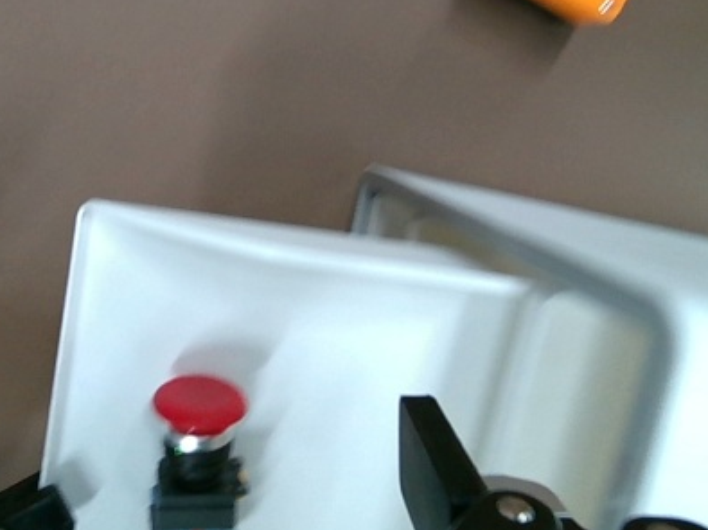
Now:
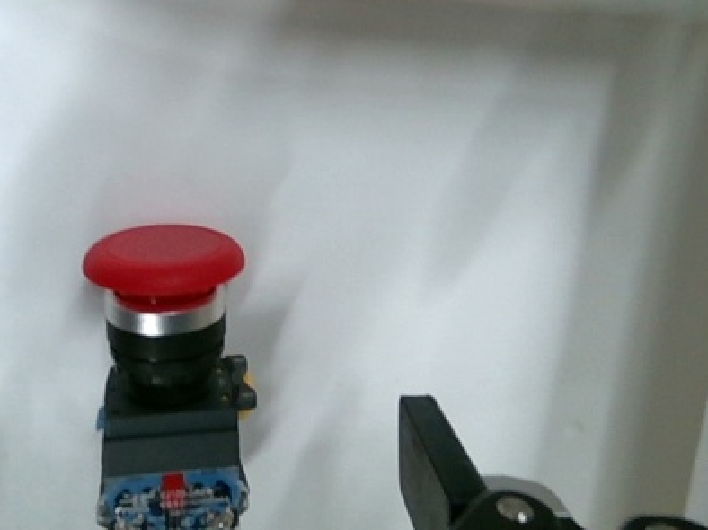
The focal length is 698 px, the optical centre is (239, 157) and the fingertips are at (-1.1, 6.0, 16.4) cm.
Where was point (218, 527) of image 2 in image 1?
out of view
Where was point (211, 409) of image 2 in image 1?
[220, 494]
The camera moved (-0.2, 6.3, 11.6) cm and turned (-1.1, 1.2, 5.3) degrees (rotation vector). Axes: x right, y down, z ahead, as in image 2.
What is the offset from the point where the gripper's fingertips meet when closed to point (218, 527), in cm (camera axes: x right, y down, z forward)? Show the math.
Same point in image 1: out of view, so can't triangulate
Depth ≈ 16.0 cm
Right of the camera = (x - centre x) · depth / focal length = (218 - 239) · 16.0 / 698 = -0.5 cm
Down from the camera = (y - centre y) · depth / focal length = (527 - 157) · 16.0 / 698 = 8.5 cm
Offset = (right, down, depth) - fingertips = (-0.5, 8.5, 16.0) - (-1.1, 6.0, 16.4) = (0.6, 2.5, -0.4) cm
Would the fingertips close on that exact spot? no
